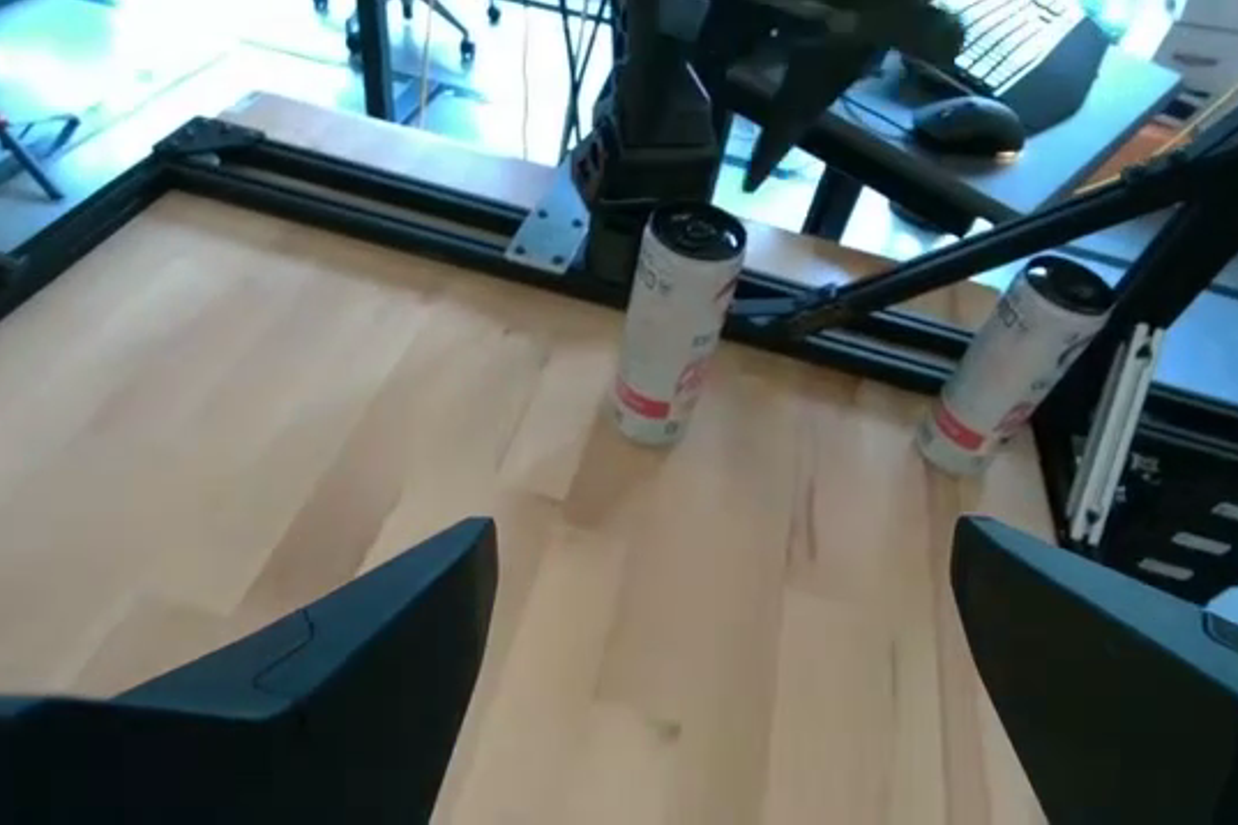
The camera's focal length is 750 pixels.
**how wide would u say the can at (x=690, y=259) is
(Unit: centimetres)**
5.3 centimetres

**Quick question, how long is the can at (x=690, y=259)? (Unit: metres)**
0.156 metres

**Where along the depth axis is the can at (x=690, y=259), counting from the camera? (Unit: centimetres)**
39.3 centimetres

